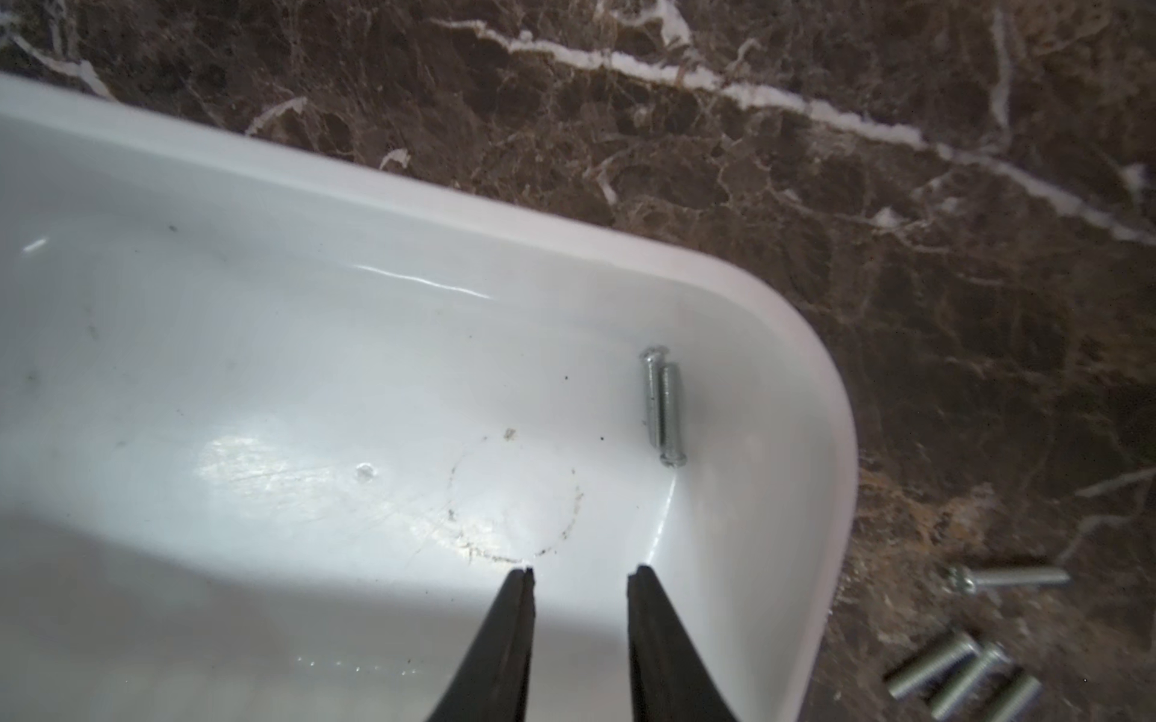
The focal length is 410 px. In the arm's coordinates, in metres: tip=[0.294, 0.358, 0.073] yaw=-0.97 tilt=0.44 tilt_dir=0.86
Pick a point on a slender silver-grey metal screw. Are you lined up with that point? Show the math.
Slender silver-grey metal screw: at (957, 648)
Where the gripper would land: (594, 504)
Offset right in the image ≈ 0.127 m
Offset up in the image ≈ -0.042 m
Image right, in the arm's axes = (cos(yaw), sin(yaw)) = (cos(-0.97), sin(-0.97)) = (0.565, -0.825)
Image up, in the arm's axes = (-sin(yaw), cos(yaw)) = (0.825, 0.565)
Move = offset right × image right + offset up × image up = 0.127 × (0.565, -0.825) + (-0.042) × (0.825, 0.565) = (0.037, -0.129) m
Goal = tip + move = (0.294, 0.358) + (0.037, -0.129) = (0.331, 0.229) m
Distance to move = √(0.037² + (-0.129)²) = 0.134 m
Lined up (within 0.02 m)? 0.134 ≥ 0.02, so no
